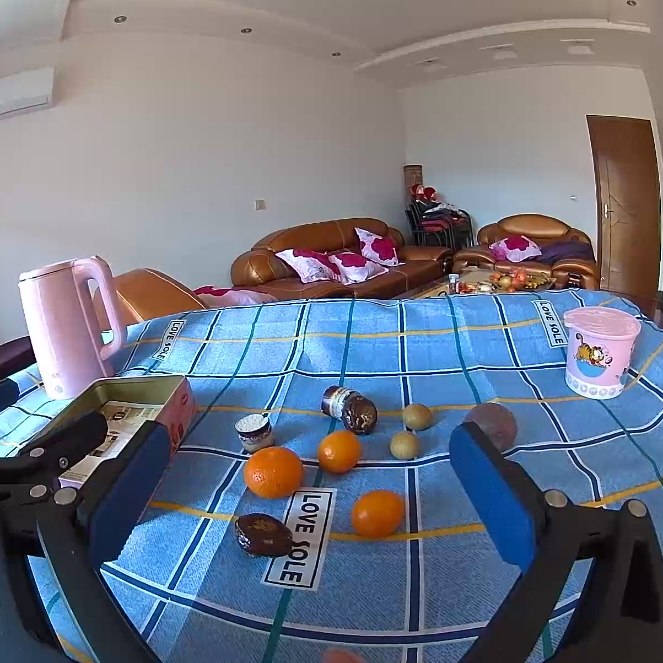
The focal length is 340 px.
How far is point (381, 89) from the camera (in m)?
3.67
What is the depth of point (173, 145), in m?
2.22
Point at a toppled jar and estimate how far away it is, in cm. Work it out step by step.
Location: (349, 408)
Endpoints: (341, 421), (360, 393)
Apparent size = sqrt((360 - 341)^2 + (421 - 393)^2) = 34 px
Physical size: about 3.2 cm
Distance = focal length * physical size / apparent size = 340 * 3.2 / 34 = 32.0 cm
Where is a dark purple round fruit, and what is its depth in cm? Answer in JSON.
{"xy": [492, 424], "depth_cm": 23.6}
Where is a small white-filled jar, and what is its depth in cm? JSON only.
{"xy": [254, 432], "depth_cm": 29.5}
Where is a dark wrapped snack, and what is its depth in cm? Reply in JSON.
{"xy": [262, 534], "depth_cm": 18.6}
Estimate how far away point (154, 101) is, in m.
2.02
